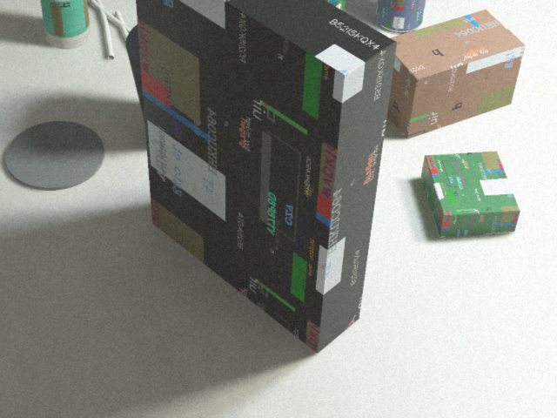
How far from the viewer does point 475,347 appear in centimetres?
90.8

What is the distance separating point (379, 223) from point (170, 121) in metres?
0.236

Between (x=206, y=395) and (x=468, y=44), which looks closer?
(x=206, y=395)

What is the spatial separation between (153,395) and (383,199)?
299 mm

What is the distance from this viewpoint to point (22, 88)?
3.677 feet

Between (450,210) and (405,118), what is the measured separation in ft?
0.444

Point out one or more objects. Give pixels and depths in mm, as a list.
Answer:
- coaster (55, 155): 1047 mm

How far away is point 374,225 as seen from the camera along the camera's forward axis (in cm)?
100.1

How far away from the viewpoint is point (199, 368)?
88.4cm

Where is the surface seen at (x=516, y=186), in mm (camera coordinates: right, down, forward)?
(228, -21, 1043)

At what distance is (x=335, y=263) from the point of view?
0.828 m

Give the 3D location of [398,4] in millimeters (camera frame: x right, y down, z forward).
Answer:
(129, -220, 1177)

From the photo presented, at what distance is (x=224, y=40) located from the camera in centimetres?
76.3

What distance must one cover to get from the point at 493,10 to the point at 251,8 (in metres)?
0.580

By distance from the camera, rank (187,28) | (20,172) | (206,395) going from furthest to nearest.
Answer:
1. (20,172)
2. (206,395)
3. (187,28)

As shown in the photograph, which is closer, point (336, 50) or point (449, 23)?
point (336, 50)

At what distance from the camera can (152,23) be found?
81.8 centimetres

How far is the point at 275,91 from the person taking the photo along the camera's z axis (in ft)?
2.461
